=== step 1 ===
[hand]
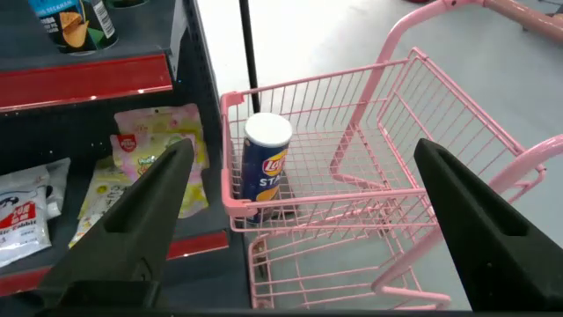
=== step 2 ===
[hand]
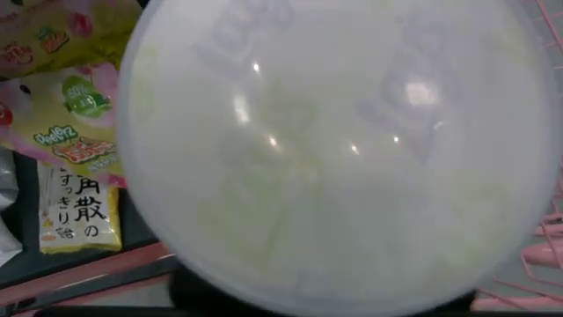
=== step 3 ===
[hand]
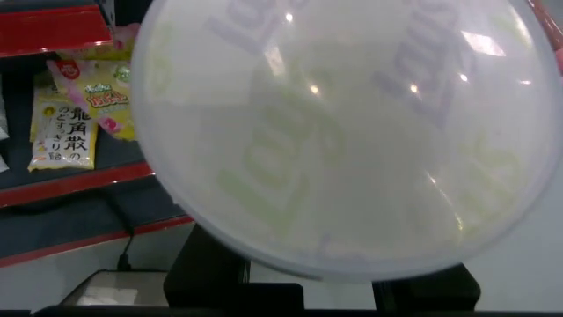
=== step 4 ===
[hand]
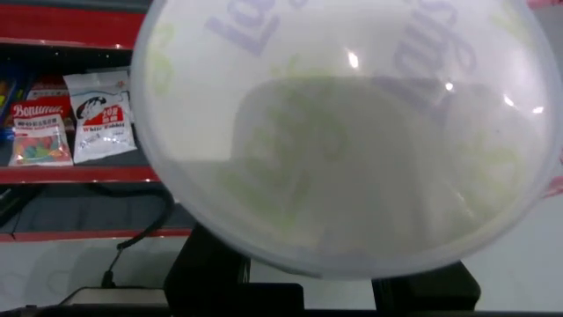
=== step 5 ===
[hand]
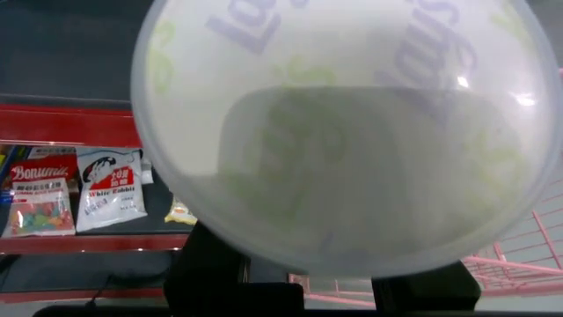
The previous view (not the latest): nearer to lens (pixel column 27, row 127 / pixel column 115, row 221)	Pixel column 27, row 127
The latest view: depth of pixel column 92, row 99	0.27 m
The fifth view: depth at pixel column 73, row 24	0.33 m
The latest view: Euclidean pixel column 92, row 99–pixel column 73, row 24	0.13 m
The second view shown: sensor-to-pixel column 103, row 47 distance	0.27 m
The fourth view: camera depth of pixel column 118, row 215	1.02 m
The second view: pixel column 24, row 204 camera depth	0.45 m
